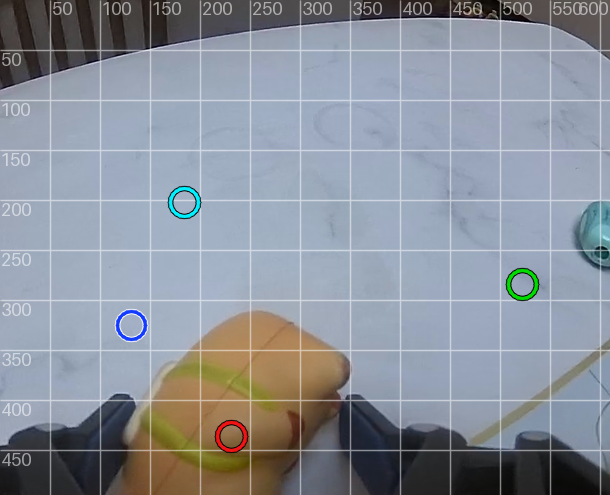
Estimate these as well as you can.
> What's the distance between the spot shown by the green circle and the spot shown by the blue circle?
approx. 0.168 m
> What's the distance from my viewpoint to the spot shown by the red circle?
approx. 0.115 m
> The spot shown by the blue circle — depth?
approx. 0.182 m
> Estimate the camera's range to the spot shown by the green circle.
approx. 0.218 m
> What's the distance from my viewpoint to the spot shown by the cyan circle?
approx. 0.225 m
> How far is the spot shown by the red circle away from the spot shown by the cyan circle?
approx. 0.134 m
